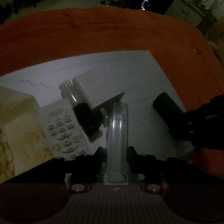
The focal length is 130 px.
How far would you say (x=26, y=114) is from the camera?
131 mm

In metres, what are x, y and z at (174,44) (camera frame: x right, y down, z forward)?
(0.231, -0.260, 0.394)

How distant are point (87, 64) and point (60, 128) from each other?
5.01 inches

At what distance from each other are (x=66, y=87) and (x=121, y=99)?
8.6 cm

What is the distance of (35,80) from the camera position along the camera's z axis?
0.183m

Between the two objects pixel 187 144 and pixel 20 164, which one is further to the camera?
pixel 187 144

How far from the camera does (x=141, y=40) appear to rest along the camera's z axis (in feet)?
1.141

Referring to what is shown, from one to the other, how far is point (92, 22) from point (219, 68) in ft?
2.058

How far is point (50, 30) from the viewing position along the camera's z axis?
29.4 centimetres

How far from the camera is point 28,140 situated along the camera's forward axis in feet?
0.386

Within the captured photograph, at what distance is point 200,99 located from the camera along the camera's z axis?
30.5cm

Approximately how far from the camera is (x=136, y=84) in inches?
8.60

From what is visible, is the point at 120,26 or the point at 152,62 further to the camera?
the point at 120,26

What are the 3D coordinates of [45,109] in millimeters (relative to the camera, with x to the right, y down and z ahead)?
(-87, -4, 151)

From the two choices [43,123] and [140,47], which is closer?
[43,123]

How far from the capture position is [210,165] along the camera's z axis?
0.229m

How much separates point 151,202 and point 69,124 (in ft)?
0.422
